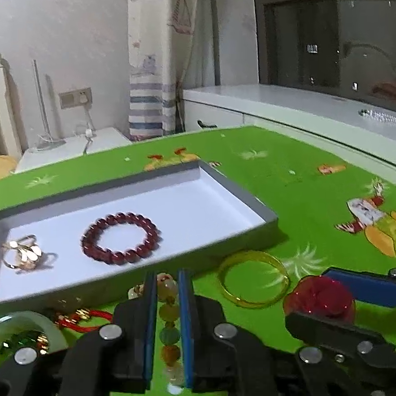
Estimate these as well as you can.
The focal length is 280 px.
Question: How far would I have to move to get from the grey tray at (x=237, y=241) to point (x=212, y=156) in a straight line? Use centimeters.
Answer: ~27.1cm

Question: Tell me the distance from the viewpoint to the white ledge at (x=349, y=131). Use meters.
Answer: 0.442m from the camera.

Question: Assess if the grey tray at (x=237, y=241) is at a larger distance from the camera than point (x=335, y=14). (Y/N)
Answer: N

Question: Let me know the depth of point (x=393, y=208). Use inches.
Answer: That's 12.4in.

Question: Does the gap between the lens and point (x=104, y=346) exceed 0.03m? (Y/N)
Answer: Y

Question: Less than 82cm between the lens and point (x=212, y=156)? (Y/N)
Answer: Y

